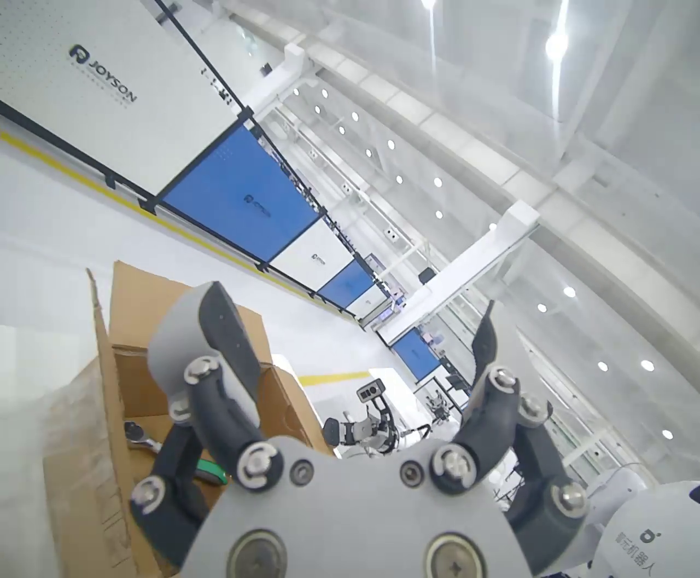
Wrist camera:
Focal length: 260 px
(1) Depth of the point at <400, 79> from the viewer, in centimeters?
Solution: Approx. 566.7 centimeters.
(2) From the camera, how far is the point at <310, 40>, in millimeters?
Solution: Approx. 6366 millimeters.
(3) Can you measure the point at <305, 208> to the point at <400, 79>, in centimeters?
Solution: Approx. 480.1 centimeters.
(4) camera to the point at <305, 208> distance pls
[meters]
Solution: Approx. 3.111 meters.
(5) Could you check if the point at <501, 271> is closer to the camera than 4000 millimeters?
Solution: No.
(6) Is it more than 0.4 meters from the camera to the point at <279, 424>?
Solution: Yes.
